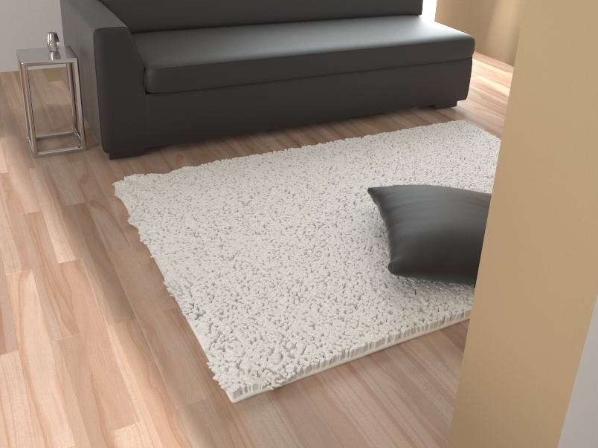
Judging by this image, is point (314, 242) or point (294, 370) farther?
point (314, 242)

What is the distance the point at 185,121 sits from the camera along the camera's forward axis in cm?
317

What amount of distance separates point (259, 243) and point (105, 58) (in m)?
1.12

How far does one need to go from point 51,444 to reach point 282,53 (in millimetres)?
2112

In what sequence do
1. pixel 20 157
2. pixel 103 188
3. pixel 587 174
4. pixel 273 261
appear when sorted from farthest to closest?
pixel 20 157
pixel 103 188
pixel 273 261
pixel 587 174

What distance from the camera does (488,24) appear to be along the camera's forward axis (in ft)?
16.4

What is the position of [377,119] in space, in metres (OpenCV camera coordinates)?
(0.46, -0.61, 3.77)

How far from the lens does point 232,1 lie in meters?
3.59

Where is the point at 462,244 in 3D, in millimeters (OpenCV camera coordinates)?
(559, 71, 2250)

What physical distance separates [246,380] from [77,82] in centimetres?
182

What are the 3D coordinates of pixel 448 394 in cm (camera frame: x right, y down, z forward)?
(42, 48, 193)

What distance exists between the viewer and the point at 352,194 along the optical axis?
9.45ft

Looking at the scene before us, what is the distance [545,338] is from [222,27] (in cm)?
289

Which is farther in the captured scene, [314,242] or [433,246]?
[314,242]

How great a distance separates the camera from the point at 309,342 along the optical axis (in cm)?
204

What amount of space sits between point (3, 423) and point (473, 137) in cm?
259

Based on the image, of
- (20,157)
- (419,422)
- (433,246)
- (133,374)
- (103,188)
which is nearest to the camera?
(419,422)

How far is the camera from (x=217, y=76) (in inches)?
122

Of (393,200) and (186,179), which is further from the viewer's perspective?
(186,179)

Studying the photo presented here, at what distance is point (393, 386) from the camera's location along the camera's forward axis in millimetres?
1946

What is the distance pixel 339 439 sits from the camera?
1.78 m

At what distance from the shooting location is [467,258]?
2236 mm

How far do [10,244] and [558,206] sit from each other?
6.81 ft
